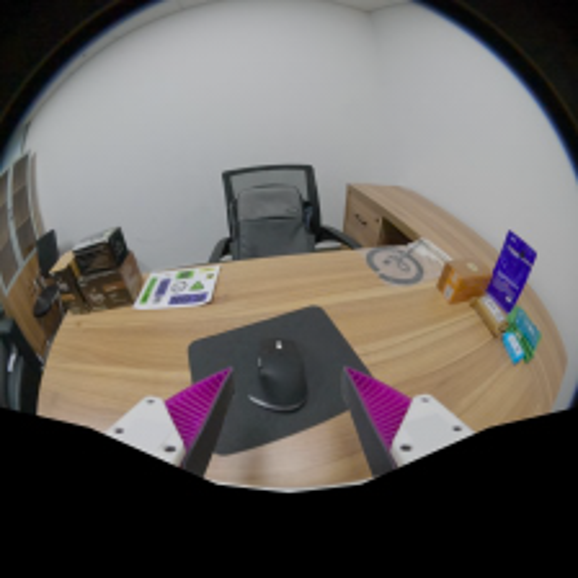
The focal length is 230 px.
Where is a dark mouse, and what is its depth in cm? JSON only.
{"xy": [282, 385], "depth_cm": 27.1}
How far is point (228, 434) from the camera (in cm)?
24.1
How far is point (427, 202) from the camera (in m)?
1.065
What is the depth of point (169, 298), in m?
0.451
